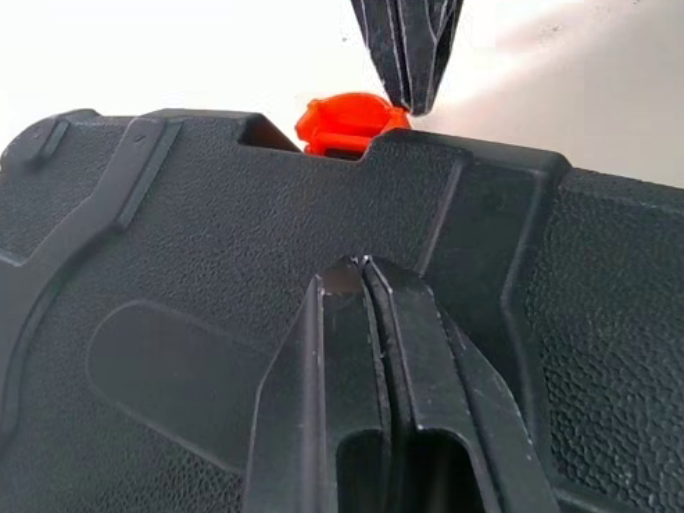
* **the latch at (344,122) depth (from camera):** 0.134 m
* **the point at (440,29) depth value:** 0.119 m
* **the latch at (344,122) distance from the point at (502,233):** 0.050 m
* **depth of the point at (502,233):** 0.105 m
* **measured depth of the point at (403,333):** 0.072 m
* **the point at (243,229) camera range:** 0.125 m
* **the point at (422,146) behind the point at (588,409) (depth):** 0.029 m
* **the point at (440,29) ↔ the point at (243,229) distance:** 0.062 m
